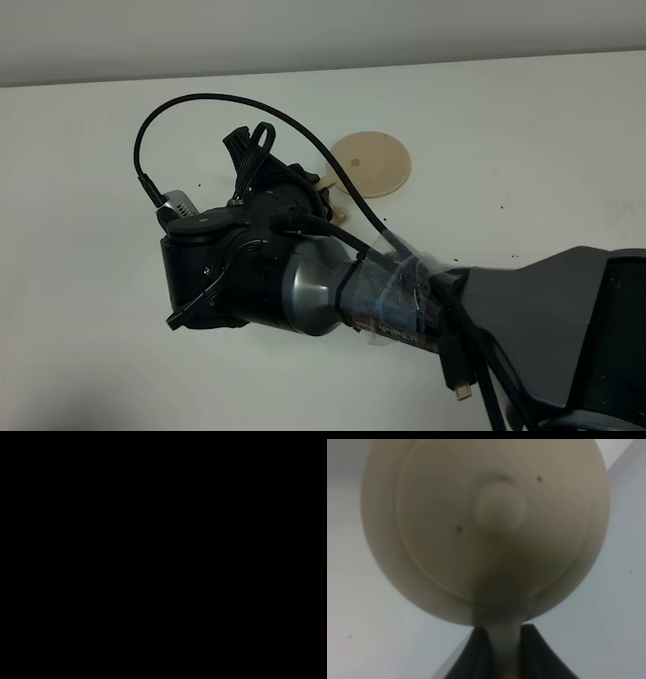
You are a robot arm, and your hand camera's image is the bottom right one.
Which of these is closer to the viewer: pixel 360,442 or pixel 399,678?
The closer one is pixel 360,442.
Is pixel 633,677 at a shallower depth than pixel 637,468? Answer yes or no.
No.
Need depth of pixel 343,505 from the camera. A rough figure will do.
Approximately 0.21m.
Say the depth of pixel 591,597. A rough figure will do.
0.50m or so.
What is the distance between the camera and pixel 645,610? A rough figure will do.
Maybe 0.49m.
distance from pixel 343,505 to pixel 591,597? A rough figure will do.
approx 0.39m
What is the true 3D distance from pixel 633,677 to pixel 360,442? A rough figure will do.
About 0.53m, straight-line.
